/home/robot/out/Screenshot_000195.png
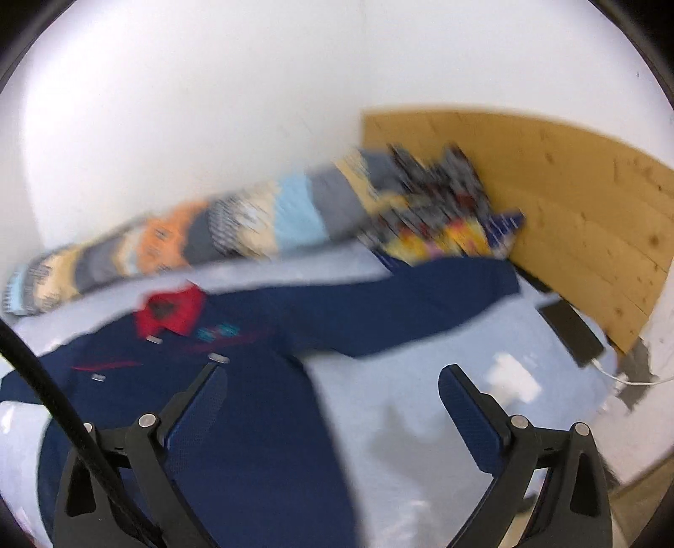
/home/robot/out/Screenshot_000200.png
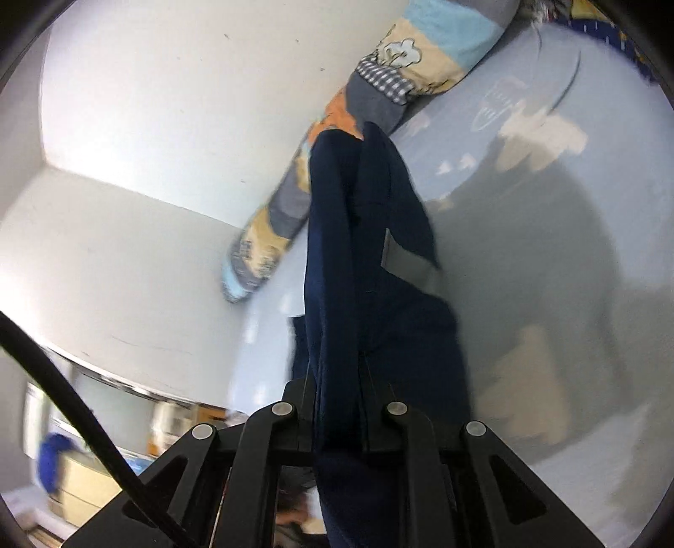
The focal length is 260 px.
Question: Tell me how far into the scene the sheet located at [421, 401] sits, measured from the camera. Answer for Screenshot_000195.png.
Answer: 0.310 meters

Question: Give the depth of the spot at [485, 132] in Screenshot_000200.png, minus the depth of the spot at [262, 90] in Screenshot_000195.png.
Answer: -0.613 meters

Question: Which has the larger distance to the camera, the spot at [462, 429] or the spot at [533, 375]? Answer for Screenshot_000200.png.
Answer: the spot at [533, 375]

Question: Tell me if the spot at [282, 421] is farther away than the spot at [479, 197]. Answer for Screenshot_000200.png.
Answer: no

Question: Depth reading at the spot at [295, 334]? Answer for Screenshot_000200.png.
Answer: 0.512 meters

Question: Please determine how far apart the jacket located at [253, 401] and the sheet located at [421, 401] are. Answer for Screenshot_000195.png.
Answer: 0.223 meters

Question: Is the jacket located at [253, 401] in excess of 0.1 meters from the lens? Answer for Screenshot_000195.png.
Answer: yes

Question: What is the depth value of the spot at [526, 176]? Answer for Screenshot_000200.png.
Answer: 0.196 meters

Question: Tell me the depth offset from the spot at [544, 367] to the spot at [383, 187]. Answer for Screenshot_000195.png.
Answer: 0.328 meters

